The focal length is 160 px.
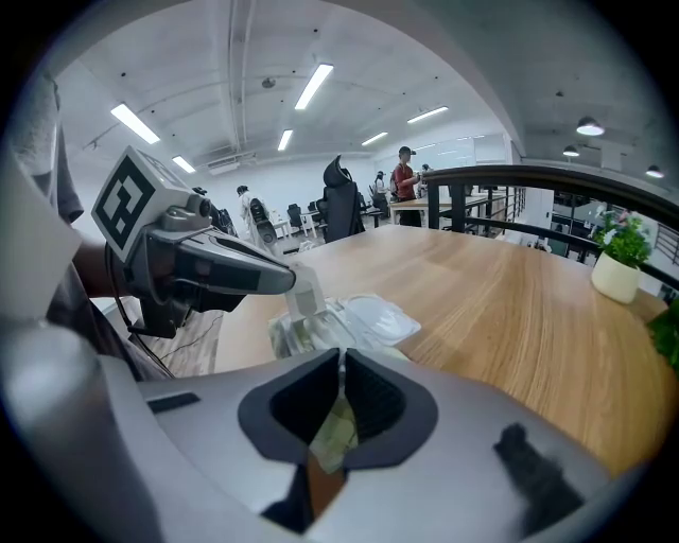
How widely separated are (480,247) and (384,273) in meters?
0.32

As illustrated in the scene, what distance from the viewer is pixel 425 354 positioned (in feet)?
0.55

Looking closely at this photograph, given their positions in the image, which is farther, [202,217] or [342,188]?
[342,188]

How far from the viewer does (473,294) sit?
0.24 m

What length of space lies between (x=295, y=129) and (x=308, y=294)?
5.71 m

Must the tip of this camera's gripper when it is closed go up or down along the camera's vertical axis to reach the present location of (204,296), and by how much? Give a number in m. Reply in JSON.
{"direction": "up", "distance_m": 0.027}

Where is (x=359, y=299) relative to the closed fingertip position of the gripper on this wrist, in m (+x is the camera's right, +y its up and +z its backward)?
(0.027, 0.018, -0.097)

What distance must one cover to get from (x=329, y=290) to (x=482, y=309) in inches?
11.34

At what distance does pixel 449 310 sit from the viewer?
0.22 m

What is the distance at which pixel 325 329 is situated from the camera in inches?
6.07

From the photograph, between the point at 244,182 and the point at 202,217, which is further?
the point at 244,182

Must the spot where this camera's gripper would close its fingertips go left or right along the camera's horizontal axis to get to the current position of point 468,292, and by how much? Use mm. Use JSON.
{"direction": "right", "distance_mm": 232}

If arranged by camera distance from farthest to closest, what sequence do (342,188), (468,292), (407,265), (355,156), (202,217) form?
(355,156)
(342,188)
(407,265)
(468,292)
(202,217)

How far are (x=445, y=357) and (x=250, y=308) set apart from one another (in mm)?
373

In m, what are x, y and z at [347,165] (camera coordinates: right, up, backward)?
(0.153, 3.840, -5.173)

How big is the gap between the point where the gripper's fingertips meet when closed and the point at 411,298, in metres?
0.20

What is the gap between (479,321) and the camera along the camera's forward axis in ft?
0.60

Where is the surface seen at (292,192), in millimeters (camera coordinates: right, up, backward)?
(-1760, 2761, -5079)

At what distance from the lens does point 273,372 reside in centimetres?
6.7

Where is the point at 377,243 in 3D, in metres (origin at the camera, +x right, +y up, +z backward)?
(0.128, 0.109, -0.592)

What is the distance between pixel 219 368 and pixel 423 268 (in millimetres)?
440

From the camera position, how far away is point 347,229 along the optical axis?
89.3 cm

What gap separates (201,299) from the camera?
0.448 feet

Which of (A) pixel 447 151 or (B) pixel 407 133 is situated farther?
(B) pixel 407 133

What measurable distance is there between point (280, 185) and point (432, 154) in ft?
16.38

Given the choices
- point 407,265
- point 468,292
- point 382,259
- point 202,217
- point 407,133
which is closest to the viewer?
point 202,217

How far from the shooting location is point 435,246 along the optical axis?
1.514 ft
